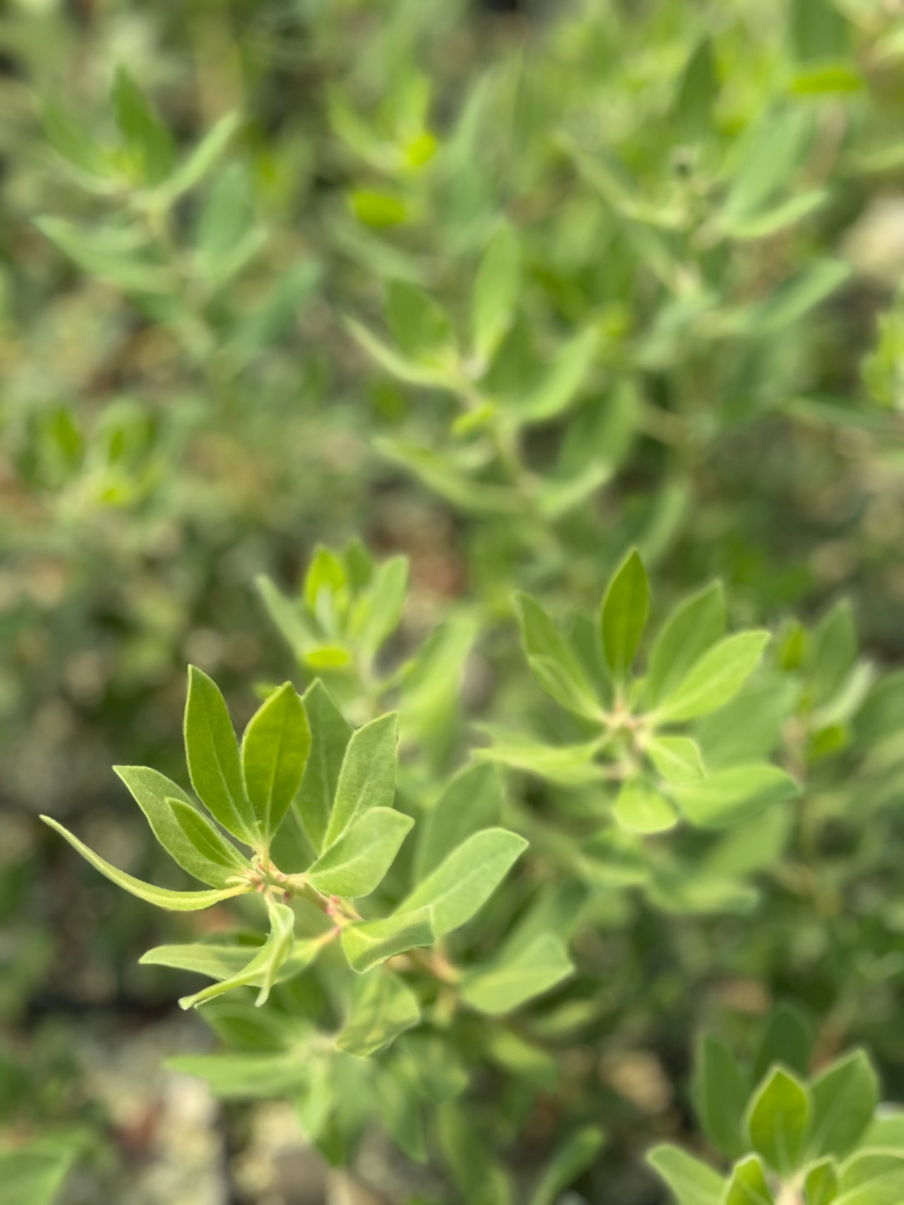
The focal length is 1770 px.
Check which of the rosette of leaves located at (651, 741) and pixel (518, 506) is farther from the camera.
pixel (518, 506)

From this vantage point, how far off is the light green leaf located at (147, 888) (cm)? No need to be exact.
approximately 34 cm

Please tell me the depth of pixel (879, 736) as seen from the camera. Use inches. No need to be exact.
approximately 19 in

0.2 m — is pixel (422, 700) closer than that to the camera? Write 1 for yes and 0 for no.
0

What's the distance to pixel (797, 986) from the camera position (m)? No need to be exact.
approximately 0.53 m

